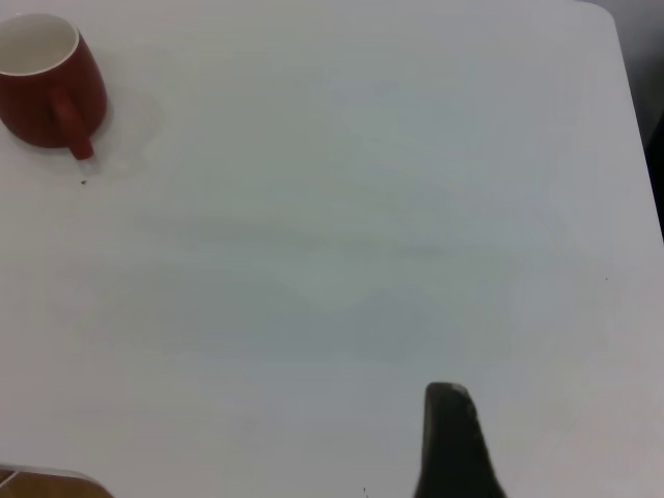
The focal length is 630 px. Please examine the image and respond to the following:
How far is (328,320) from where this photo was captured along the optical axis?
505mm

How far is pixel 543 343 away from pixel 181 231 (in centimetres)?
31.1

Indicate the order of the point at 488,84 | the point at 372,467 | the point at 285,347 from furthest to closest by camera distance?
the point at 488,84 → the point at 285,347 → the point at 372,467

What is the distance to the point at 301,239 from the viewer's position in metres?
0.541

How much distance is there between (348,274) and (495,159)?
18.8 centimetres

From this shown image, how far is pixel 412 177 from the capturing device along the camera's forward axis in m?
0.579

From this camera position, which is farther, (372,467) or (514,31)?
(514,31)

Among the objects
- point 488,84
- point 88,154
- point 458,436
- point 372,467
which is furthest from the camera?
point 488,84

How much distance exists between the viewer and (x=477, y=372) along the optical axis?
0.489 meters

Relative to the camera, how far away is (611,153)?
60.4 centimetres

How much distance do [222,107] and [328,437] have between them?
330 millimetres

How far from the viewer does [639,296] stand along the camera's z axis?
52.8cm

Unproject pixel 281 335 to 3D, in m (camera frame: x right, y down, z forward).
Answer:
(-0.035, 0.064, 0.497)

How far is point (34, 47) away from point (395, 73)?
33.4 cm

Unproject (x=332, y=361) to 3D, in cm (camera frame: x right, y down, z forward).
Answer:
(0.5, 8.3, 48.8)

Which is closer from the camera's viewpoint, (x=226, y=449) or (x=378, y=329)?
(x=226, y=449)

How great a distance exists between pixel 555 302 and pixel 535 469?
13.8 centimetres

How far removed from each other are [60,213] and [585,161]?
18.73 inches

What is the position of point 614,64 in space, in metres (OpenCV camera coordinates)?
(0.300, -0.198, 0.663)

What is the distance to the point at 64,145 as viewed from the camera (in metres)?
0.567

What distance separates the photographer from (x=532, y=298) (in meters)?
0.523

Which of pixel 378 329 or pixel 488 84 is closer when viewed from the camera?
pixel 378 329

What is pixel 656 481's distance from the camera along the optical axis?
0.453m
